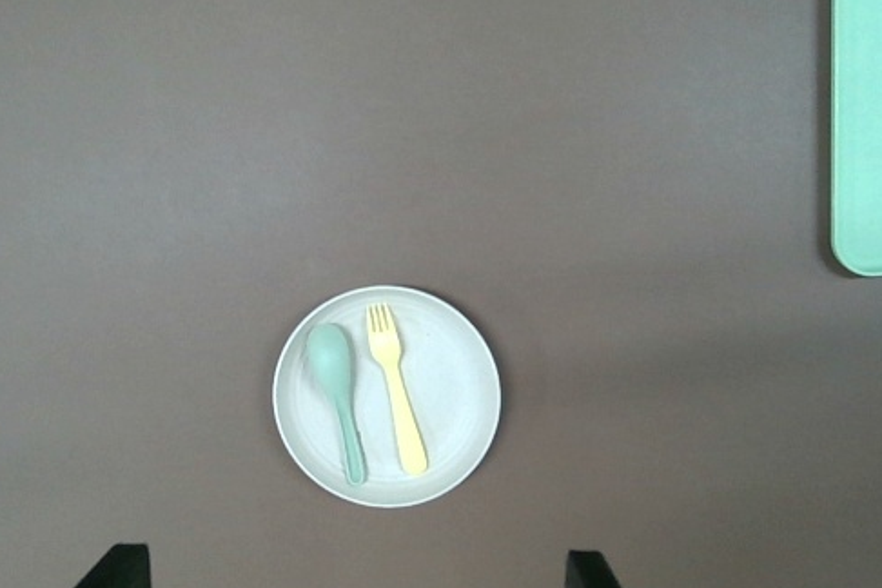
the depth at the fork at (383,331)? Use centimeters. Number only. 62.1
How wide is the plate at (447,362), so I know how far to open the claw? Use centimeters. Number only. 20.2
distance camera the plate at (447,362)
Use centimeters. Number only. 63.0
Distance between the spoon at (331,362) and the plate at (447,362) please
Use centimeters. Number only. 10.3
